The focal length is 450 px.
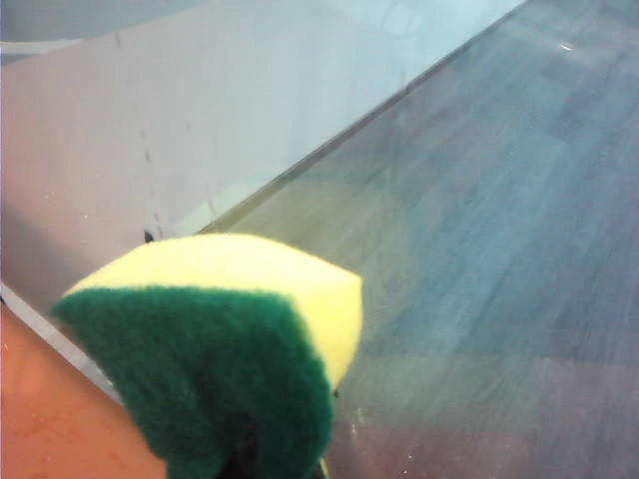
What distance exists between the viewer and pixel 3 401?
0.755 feet

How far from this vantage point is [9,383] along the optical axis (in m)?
0.235

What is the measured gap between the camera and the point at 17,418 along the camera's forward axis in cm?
22.6
